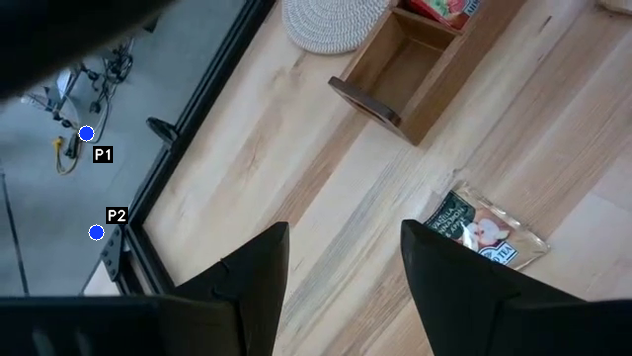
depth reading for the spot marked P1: 2.88 metres
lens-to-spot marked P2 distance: 2.46 metres
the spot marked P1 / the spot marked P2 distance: 1.01 metres
